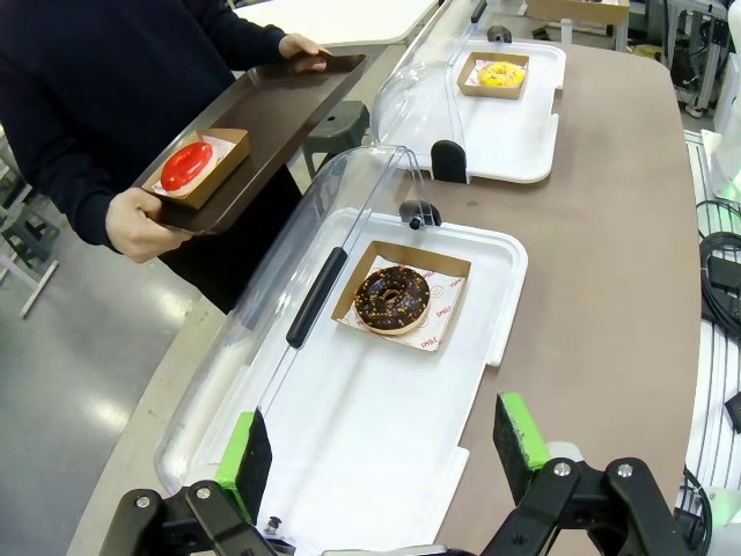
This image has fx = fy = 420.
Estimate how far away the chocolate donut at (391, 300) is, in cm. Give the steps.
Physical size ≈ 9.2 cm
Opposite edges: (354, 300), (428, 300)
Size in the image = 428 - 354 = 74 px
Depth = focal length * physical size / size in the image = 420 * 9.2 / 74 = 52.2 cm
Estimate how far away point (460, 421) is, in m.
0.428
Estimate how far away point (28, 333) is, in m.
2.122
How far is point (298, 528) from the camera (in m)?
0.405
